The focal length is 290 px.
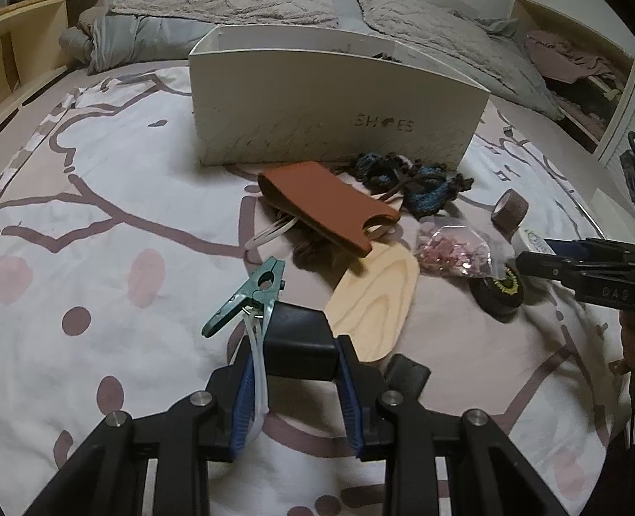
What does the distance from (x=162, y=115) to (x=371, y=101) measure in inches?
10.82

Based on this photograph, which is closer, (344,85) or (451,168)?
(344,85)

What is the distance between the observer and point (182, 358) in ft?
0.438

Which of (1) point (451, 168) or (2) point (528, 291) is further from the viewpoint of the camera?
(1) point (451, 168)

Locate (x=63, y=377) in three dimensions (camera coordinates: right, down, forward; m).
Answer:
(-0.141, 0.066, 0.102)

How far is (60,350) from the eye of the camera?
11.0 centimetres

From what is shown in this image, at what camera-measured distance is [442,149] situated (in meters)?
0.296

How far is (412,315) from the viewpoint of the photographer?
17.9 cm

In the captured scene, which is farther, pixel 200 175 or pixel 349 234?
pixel 200 175

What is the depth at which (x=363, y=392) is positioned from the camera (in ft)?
0.269

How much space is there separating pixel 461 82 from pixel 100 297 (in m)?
0.363

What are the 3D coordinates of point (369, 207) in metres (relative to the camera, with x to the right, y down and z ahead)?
(0.034, -0.033, 0.183)

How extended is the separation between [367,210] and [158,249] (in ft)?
0.475

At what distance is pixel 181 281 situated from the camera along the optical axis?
0.544 feet

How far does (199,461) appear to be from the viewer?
0.050 meters

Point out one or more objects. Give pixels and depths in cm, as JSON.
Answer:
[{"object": "brown leather sleeve", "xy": [328, 207], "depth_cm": 18.3}, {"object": "green clip", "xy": [246, 295], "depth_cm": 12.4}, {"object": "black box", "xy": [298, 346], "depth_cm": 10.4}, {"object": "open white shoe box", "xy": [333, 111], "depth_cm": 24.0}, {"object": "wooden oval box", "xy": [377, 297], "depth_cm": 15.9}]

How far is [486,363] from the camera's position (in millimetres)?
160

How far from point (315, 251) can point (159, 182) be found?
160mm
